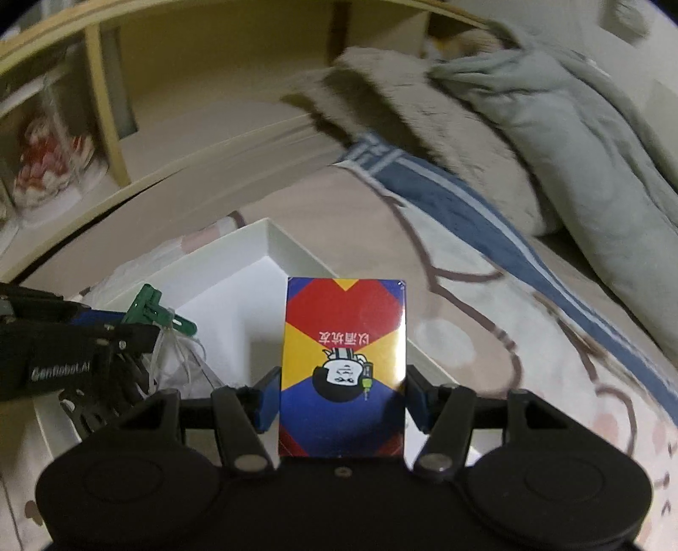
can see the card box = Yes.
